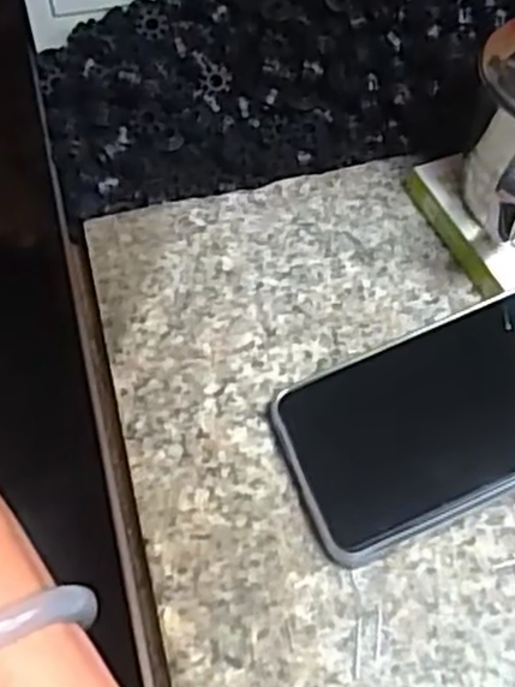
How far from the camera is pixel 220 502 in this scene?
0.343 m

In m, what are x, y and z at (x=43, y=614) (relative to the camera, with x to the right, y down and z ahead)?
(-0.066, 0.082, 0.285)

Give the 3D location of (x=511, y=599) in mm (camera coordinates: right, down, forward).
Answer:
(93, 91, 323)

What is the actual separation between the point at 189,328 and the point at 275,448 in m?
0.070

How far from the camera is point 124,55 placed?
0.453 metres

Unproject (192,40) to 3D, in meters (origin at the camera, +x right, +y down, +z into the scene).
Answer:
(-0.038, -0.175, 0.473)

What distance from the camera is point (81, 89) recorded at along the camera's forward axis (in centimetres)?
46.3

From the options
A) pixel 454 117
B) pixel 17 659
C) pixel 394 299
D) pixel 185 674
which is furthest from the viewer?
pixel 454 117

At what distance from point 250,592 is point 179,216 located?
18.5 cm

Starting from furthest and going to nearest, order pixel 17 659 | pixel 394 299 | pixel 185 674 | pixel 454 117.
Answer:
1. pixel 454 117
2. pixel 394 299
3. pixel 185 674
4. pixel 17 659

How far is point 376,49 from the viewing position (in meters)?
0.450

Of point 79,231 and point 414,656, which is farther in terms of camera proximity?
point 79,231

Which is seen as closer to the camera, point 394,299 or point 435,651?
point 435,651

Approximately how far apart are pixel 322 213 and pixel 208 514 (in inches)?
6.40

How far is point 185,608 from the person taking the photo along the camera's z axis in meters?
0.323

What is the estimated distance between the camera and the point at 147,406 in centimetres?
36.6

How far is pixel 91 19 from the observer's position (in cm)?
48.7

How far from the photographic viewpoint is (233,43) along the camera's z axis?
0.479 m

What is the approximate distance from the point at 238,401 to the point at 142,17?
0.246 metres

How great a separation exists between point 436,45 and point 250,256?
0.533 ft

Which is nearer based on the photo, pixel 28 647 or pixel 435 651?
pixel 28 647

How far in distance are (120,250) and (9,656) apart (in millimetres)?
193

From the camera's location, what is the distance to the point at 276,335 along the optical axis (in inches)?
15.15
